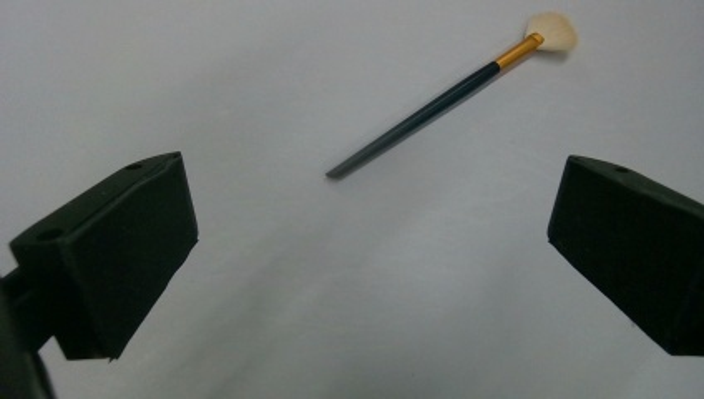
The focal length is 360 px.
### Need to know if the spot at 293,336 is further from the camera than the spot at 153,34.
no

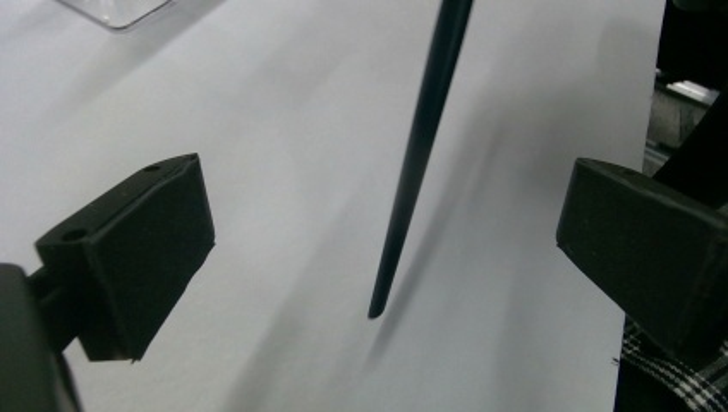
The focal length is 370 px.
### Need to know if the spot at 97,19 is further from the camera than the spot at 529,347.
yes

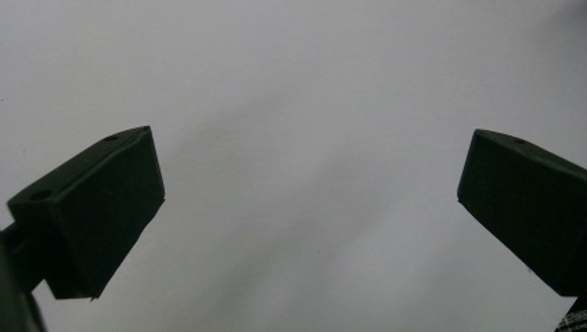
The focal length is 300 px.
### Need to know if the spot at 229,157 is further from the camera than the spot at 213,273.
yes

